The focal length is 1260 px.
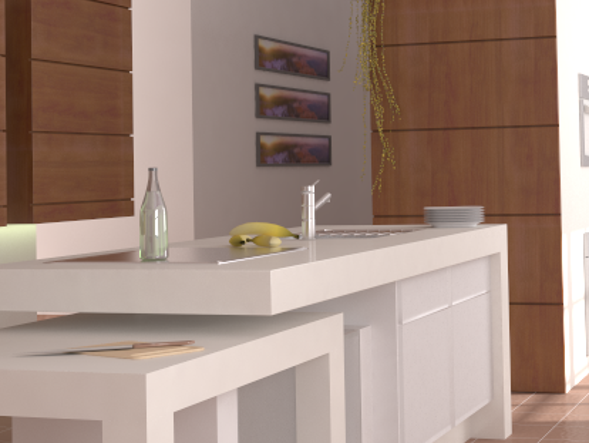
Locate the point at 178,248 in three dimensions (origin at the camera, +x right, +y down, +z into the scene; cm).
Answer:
(-33, 7, 369)

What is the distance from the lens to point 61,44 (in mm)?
6250

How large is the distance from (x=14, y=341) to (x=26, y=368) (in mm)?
442

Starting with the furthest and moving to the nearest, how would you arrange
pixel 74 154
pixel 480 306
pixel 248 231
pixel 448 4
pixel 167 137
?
pixel 167 137
pixel 74 154
pixel 448 4
pixel 480 306
pixel 248 231

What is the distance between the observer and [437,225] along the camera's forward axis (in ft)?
15.2

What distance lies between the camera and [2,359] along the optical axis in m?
2.68

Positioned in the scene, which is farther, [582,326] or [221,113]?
[221,113]

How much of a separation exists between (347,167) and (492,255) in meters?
6.09

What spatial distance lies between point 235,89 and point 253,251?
5.45 m

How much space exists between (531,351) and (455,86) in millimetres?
1252

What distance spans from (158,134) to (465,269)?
4270mm

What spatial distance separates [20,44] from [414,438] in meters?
3.11

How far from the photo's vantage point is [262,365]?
289cm

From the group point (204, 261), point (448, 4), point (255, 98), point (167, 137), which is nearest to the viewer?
point (204, 261)

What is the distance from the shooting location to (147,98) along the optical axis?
8368mm

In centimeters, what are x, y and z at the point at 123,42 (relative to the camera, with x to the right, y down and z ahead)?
(-91, -95, 676)

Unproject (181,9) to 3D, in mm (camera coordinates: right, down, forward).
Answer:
(-734, -1381, 8244)

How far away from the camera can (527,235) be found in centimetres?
565

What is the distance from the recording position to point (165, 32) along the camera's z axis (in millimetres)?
8296

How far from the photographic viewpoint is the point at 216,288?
289 cm

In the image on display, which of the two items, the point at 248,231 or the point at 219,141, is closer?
the point at 248,231

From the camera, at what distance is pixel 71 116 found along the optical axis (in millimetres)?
6335

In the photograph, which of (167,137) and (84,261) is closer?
(84,261)
